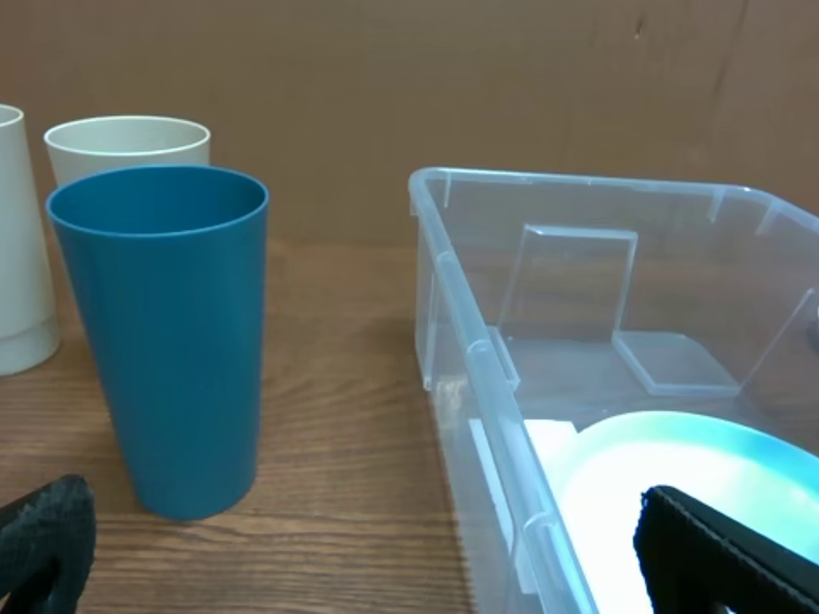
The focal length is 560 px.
**Question:** How much farther forward along the tool axis is the container at <625, 295> than the fingertips? A rough figure will do. Reply in plain English.
**Answer:** The container at <625, 295> is 35 cm ahead.

**Question:** The container at <625, 295>, relative to the gripper: left side or right side? Reply in plain English.
**Answer:** Pretty sure it's right.

